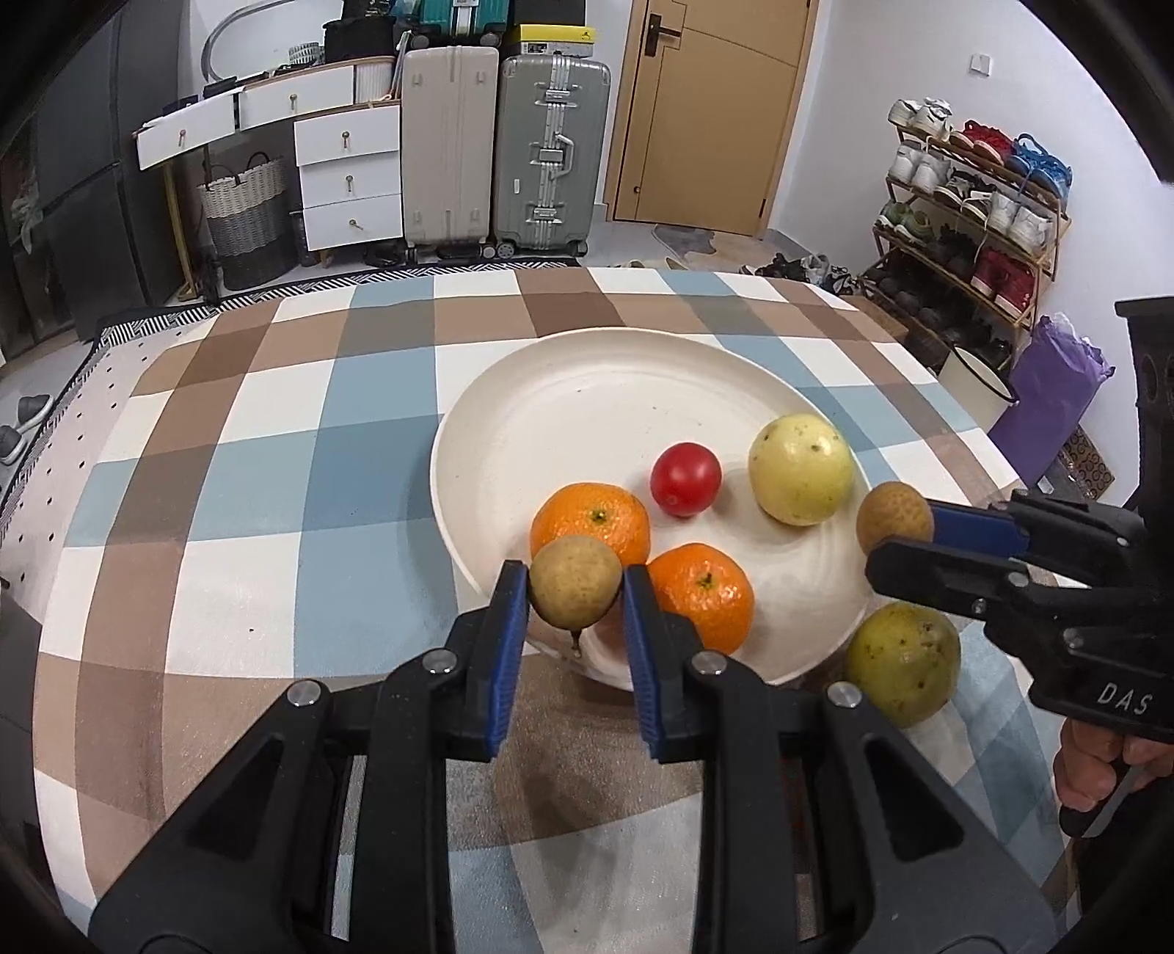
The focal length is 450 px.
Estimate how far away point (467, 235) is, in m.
1.411
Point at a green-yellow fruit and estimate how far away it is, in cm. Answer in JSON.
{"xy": [800, 461], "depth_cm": 16.2}
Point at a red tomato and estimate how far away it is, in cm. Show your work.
Location: (687, 475)
Opposite edges: (670, 513), (700, 446)
Size in the image = √((700 - 670)² + (513 - 446)²) = 73 px
Real size ≈ 3.0 cm
Distance from the camera = focal length · real size / size in the image = 450 · 3.0 / 73 = 18.5 cm
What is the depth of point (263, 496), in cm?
17.4
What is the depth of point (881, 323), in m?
1.181
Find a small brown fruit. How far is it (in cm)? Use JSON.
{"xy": [894, 508], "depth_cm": 11.4}
